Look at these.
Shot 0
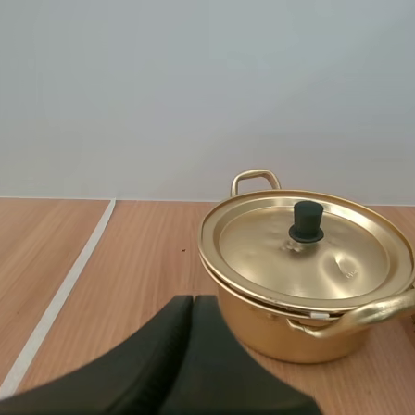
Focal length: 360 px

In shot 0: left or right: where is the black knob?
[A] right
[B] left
[A]
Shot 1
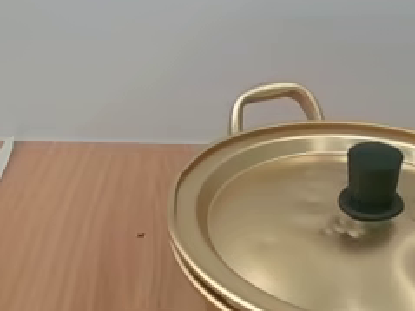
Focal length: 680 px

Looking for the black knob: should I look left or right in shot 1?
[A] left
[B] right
[B]
